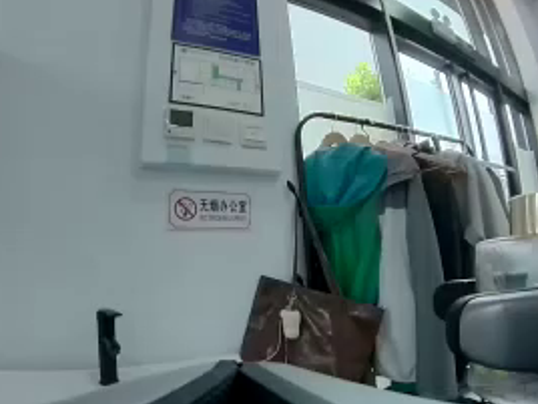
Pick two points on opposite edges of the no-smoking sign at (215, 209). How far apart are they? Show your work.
True span ≈ 23.4 cm
Edge pixels: (169, 209), (249, 209)
Apparent span = 249 − 169 = 80 px
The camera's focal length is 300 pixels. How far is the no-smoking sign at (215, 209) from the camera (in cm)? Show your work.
Distance from the camera = focal length × true span / apparent span = 300 × 23.4 / 80 = 87.8 cm
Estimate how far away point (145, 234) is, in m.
0.782
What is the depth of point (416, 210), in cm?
75.2
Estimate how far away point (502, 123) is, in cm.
215.3
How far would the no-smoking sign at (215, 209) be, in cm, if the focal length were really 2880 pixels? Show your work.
Distance from the camera = focal length × true span / apparent span = 2880 × 23.4 / 80 = 842.4 cm
